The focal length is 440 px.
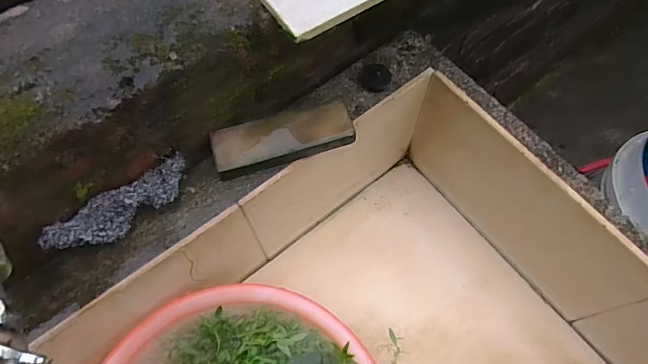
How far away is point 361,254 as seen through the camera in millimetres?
640

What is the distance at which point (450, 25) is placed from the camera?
2.130 ft

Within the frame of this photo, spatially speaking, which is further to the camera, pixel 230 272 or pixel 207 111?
pixel 230 272

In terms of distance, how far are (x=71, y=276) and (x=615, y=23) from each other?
1606 millimetres

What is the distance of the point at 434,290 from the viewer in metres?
0.615

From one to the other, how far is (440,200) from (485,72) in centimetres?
42.4

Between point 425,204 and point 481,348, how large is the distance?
21.0 cm

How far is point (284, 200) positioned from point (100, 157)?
0.199 metres

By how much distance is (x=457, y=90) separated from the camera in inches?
19.95

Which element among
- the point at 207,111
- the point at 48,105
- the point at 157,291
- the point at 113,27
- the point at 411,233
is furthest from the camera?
the point at 411,233

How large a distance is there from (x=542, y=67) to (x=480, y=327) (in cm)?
89.4

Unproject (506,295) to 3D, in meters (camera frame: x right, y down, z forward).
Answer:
(0.253, 0.157, 0.607)

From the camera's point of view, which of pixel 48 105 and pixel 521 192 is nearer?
pixel 48 105

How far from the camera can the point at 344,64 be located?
53.2 cm

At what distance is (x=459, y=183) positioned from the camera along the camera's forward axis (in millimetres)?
621

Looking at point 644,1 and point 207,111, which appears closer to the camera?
point 207,111

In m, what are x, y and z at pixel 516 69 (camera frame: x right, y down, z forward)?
(0.480, -0.280, 1.091)

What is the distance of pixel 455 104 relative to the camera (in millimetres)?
524

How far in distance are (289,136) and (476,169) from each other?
26.7cm

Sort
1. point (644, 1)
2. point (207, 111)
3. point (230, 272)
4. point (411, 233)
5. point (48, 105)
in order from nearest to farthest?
point (48, 105) → point (207, 111) → point (230, 272) → point (411, 233) → point (644, 1)

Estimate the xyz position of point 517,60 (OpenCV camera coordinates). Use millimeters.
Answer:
(457, -286, 1034)

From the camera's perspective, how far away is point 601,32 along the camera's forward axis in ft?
4.505

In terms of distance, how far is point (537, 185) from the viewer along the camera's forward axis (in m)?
0.498
